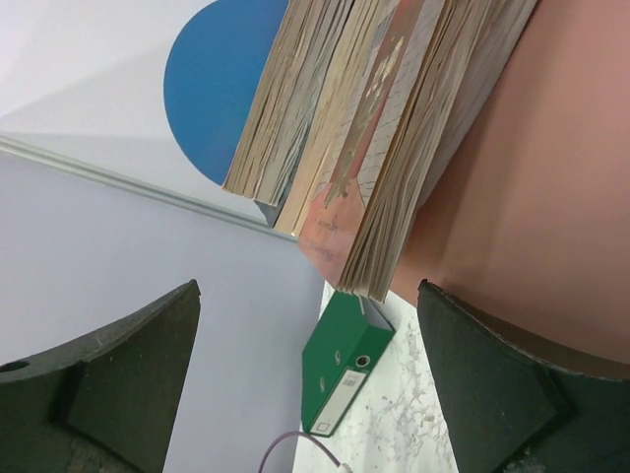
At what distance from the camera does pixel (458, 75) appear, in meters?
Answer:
0.144 meters
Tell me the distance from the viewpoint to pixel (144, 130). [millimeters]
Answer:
732 millimeters
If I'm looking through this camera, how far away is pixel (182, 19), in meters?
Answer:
0.463 meters
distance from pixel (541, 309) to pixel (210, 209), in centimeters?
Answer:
101.3 centimeters
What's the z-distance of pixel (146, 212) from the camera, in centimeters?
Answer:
99.4 centimeters
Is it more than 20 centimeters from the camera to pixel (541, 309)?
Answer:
no
